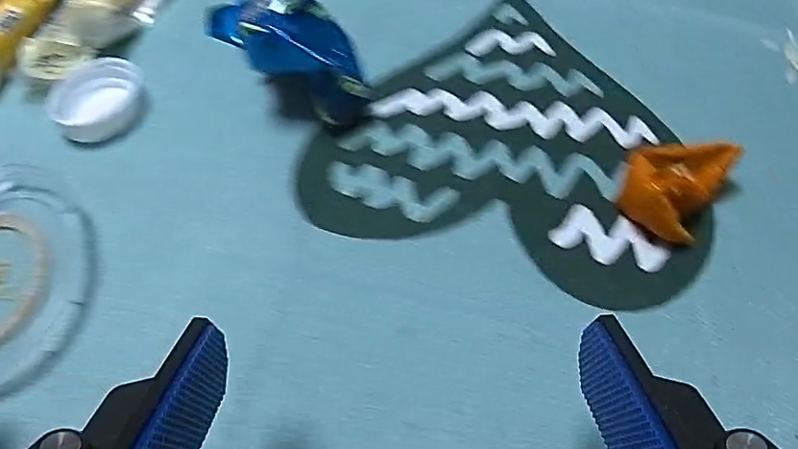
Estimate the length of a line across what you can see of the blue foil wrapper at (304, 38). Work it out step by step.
Physical span ≈ 3.0 cm
Opposite edges: (276, 76), (326, 11)
Apparent span = √((326 − 276)² + (76 − 11)²) = 82 px
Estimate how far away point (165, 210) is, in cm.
19.2
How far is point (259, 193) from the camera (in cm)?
19.7
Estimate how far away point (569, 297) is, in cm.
17.3
